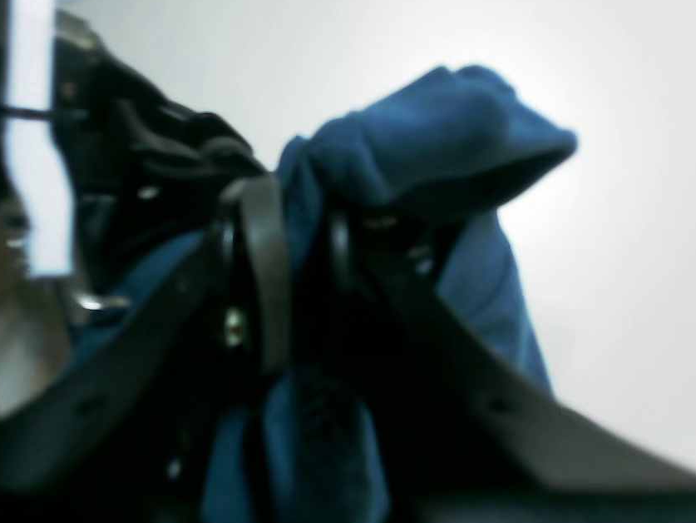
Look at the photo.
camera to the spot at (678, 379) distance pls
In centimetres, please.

about 21.7 cm

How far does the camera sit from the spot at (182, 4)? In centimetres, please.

about 24.3 cm

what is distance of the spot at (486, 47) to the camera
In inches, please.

about 9.5 in

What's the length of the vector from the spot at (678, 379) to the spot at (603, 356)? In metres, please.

about 0.033 m

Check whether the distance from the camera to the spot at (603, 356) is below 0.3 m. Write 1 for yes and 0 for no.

1

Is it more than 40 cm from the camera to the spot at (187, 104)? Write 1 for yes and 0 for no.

0

